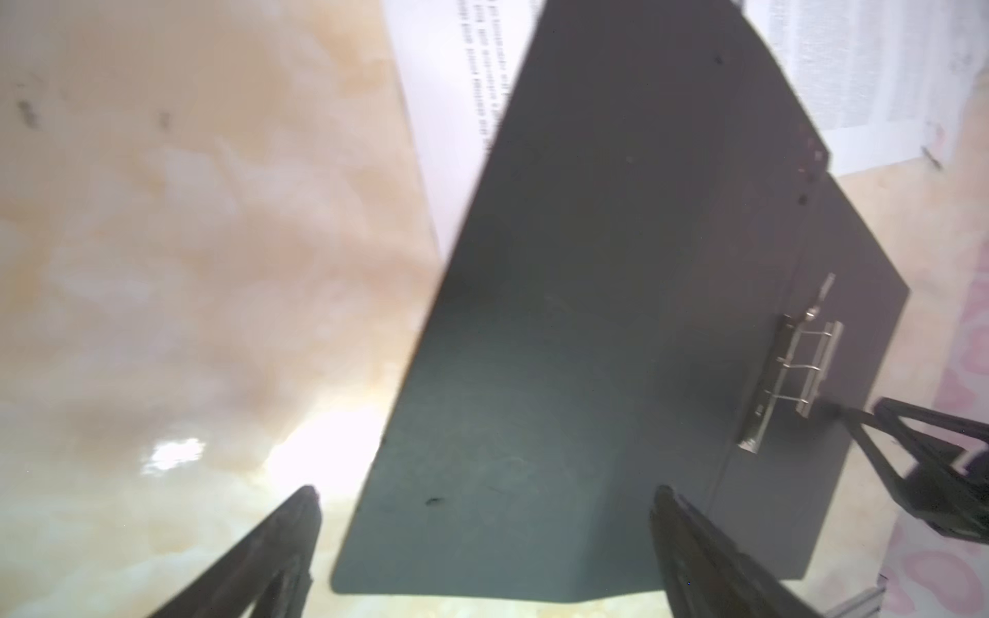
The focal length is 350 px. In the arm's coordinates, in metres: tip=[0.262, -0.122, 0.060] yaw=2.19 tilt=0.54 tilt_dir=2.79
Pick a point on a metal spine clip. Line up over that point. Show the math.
Metal spine clip: at (791, 331)
Spot straight below the gripper: (423, 424)
Error right in the picture ≈ 0.287 m
Error up in the picture ≈ 0.005 m
Picture right, in the arm's axes = (cos(yaw), sin(yaw)) = (cos(2.19), sin(2.19)) = (-0.580, 0.814)
Picture up, in the arm's axes = (-sin(yaw), cos(yaw)) = (-0.814, -0.580)
Move = error right × picture right + error up × picture up = 0.287 × (-0.580, 0.814) + 0.005 × (-0.814, -0.580) = (-0.171, 0.231) m
Goal = tip + move = (0.262, -0.122) + (-0.171, 0.231) = (0.091, 0.109) m
Distance to move = √((-0.171)² + 0.231²) = 0.287 m
Lined up before the move (within 0.02 m)? 0.287 ≥ 0.02, so no
